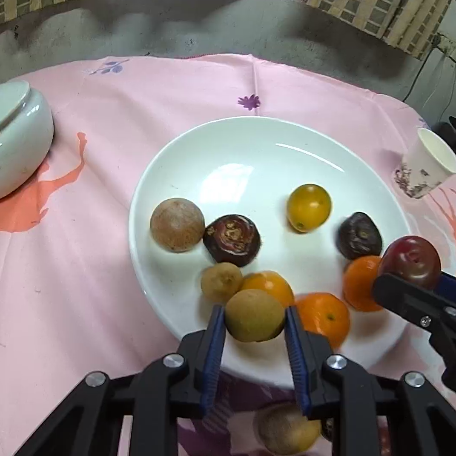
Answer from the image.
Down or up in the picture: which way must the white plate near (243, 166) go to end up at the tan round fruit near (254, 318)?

down

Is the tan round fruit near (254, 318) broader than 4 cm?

no

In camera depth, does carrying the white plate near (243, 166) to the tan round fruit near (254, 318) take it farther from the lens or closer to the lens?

closer

